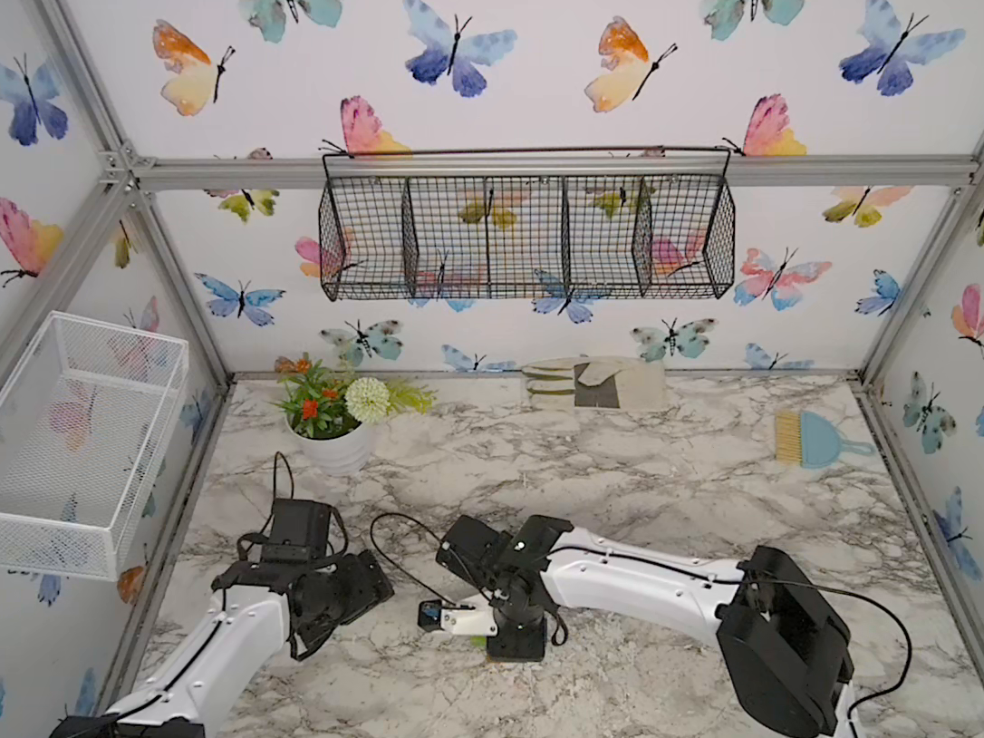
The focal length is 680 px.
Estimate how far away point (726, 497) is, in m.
1.076
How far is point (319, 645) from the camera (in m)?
0.788
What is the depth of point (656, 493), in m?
1.077
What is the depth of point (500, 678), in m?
0.890
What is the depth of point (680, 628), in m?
0.563
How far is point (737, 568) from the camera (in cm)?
54.4
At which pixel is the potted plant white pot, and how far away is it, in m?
(350, 450), 1.047 m
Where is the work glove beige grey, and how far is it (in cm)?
(626, 383), 122.6 cm
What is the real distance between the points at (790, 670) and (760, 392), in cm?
79.2
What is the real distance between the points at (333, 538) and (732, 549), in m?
0.593
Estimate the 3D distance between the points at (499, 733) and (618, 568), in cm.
37.2
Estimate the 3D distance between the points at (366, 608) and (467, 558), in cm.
16.2
